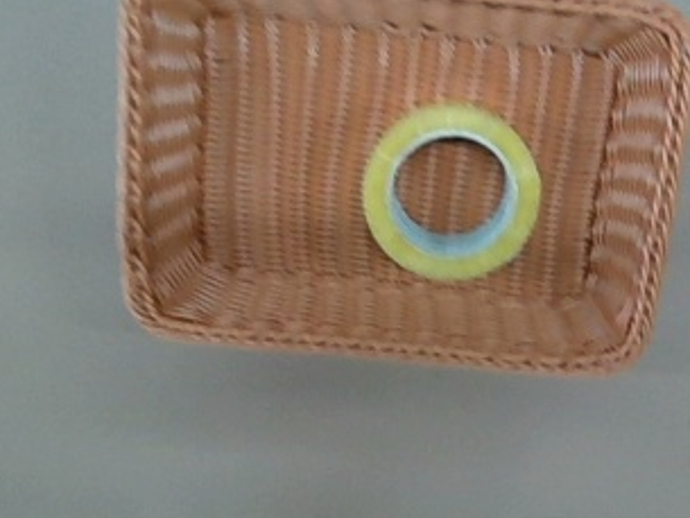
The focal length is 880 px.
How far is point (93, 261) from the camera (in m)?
0.61
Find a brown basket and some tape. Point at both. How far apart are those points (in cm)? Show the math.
Brown basket: pixel (272, 62), depth ≈ 57.3 cm
Tape: pixel (473, 254), depth ≈ 58.2 cm
Gap in the image plane ≈ 18.2 cm
Depth gap = 58.2 − 57.3 = 0.9 cm
Distance = √(gap in the image plane² + depth gap²) = √(18.2² + 0.9²) = 18.2 cm
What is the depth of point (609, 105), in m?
0.59
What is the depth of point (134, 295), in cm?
55.3
